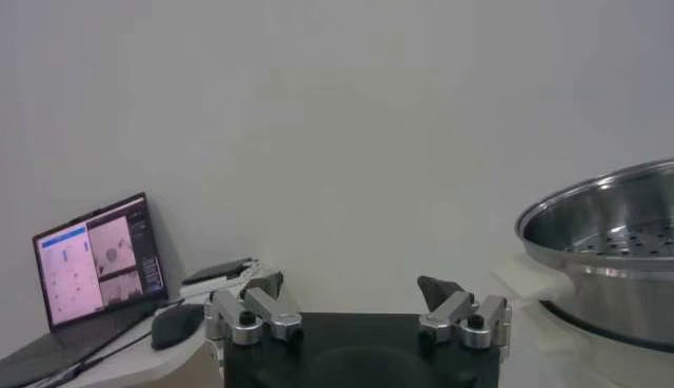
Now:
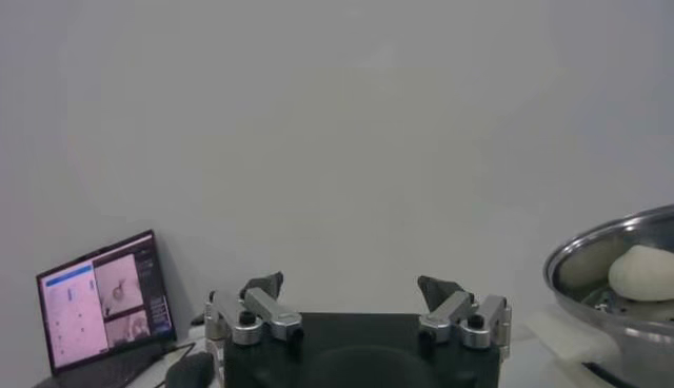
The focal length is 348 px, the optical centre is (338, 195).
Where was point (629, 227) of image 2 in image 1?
[604, 185]
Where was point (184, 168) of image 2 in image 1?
[175, 131]
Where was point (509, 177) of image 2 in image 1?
[495, 142]
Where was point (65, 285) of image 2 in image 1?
[60, 246]
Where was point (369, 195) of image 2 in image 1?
[356, 159]
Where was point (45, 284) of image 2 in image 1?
[41, 245]
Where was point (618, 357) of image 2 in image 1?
[572, 295]
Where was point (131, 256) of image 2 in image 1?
[123, 218]
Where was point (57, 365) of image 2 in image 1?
[55, 322]
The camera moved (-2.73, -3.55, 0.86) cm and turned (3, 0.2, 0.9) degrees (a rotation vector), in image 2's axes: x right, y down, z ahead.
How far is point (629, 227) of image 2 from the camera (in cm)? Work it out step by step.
Match in image 1: (604, 185)
Lens distortion: small
With the camera's turn undone = (604, 185) rotated by (-3, -0.2, -0.9) degrees = (602, 199)
Disparity in y = 199 - 227 = -28 px
Pixels from centre = 199 - 195 = 4 px
Depth = (focal length * move down - pixels from centre * move ahead) / disparity = (348 * (-3.55) - 4 * 0.86) / (-28) = (-1235.4 - 3.44) / (-28) = -1238.84 / (-28) = 44.2 cm
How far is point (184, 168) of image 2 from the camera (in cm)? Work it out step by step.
Match in image 1: (175, 131)
Lens distortion: small
With the camera's turn undone = (175, 131) rotated by (-3, -0.2, -0.9) degrees = (174, 152)
Disparity in y = 152 - 168 = -16 px
Pixels from centre = 152 - 195 = -43 px
Depth = (focal length * move down - pixels from centre * move ahead) / disparity = (348 * (-3.55) - (-43) * 0.86) / (-16) = (-1235.4 - (-36.98)) / (-16) = -1198.42 / (-16) = 74.9 cm
